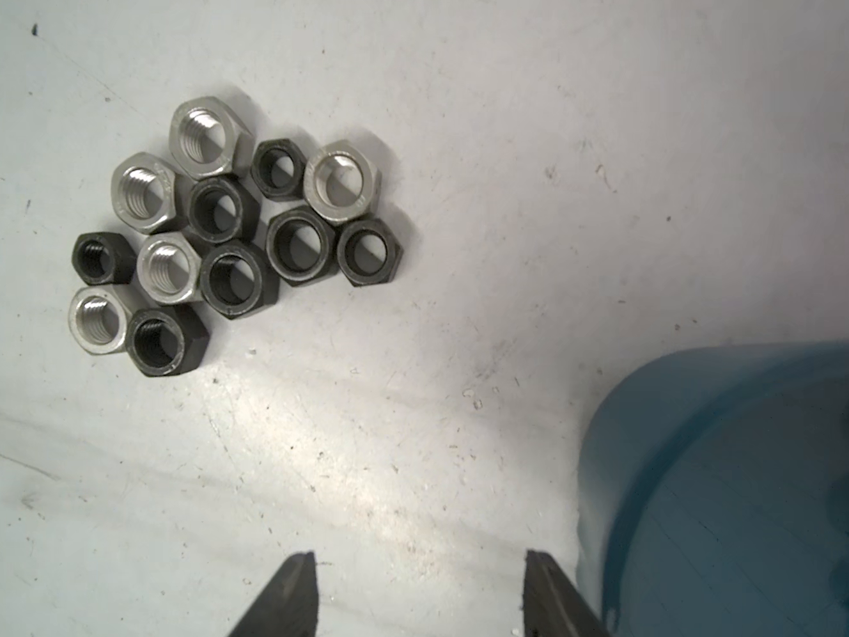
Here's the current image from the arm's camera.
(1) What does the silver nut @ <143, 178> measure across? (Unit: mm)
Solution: I'd say 23 millimeters.
